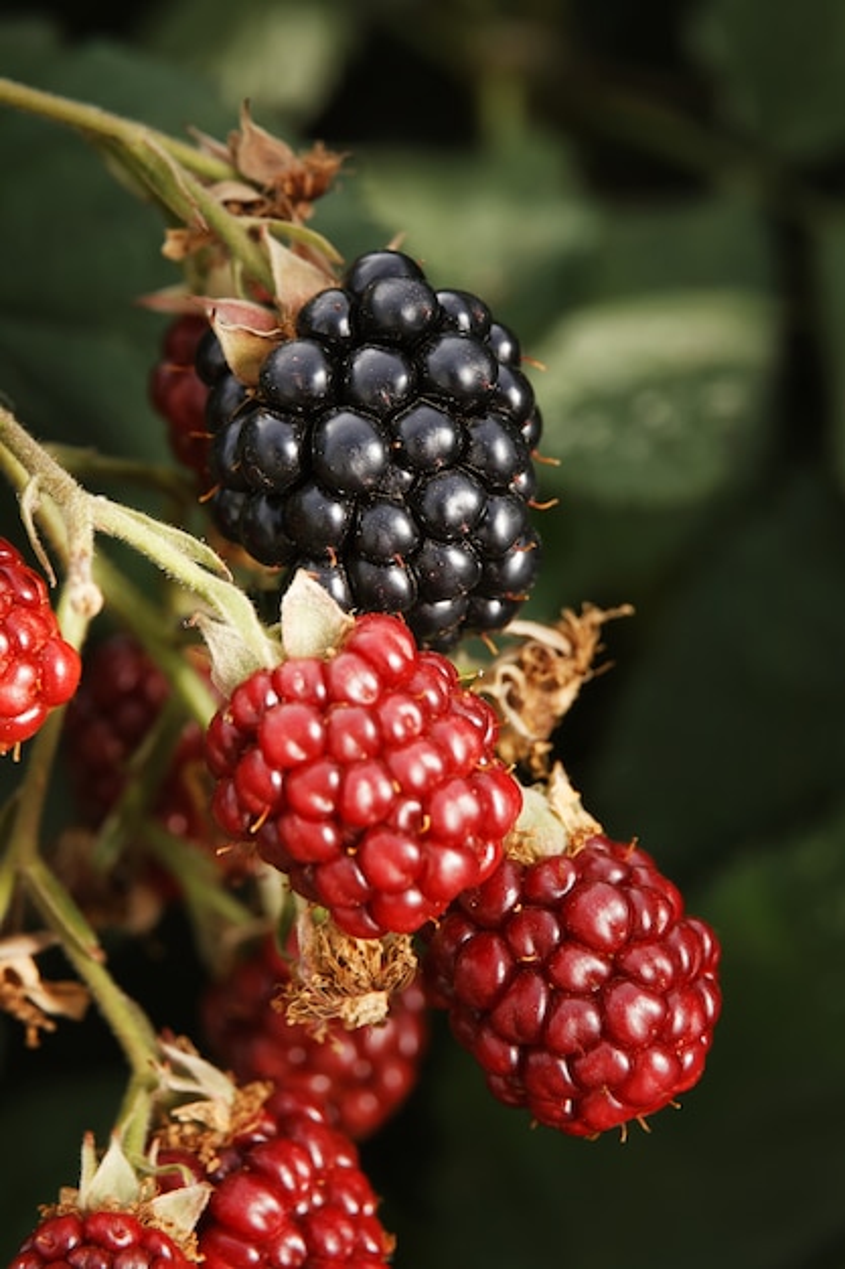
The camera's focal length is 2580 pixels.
Operator: The small red berry at pixel 365,779 is how far from the camera?
Robot: approximately 15 centimeters
Operator: camera to the ripe black blackberry at pixel 383,453 distance pls
Robot: approximately 16 centimeters
Operator: Please report how much more distance separates the camera from the spot at pixel 128,420 than from the spot at pixel 667,1059.
Robot: approximately 6 centimeters
Operator: Tell me the distance from the viewpoint to the spot at pixel 647,1059.
Robot: approximately 17 centimeters
Operator: How far would I have to move to get from the ripe black blackberry at pixel 383,453 to the small red berry at pixel 365,779 in a straight line?
Robot: approximately 2 centimeters
Operator: Where along the depth axis is the spot at pixel 195,189, counting from the camera?
Robot: approximately 18 centimeters
